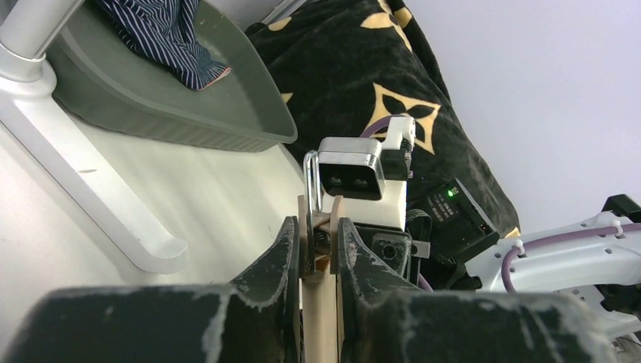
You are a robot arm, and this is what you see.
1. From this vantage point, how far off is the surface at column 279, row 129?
533 millimeters
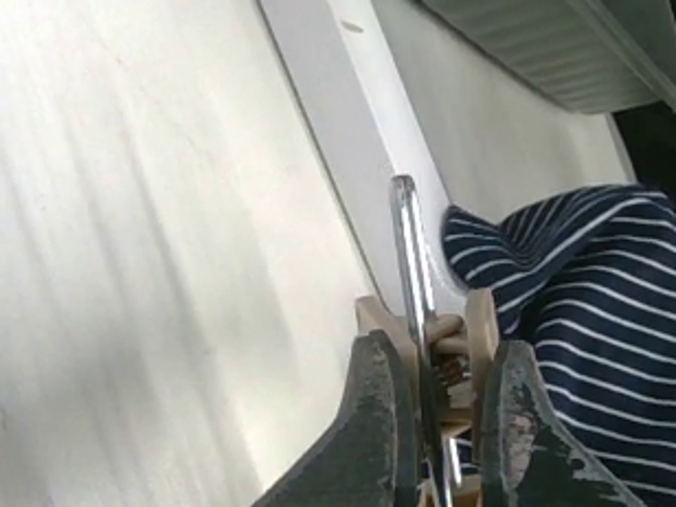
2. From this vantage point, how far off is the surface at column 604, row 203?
269 millimeters
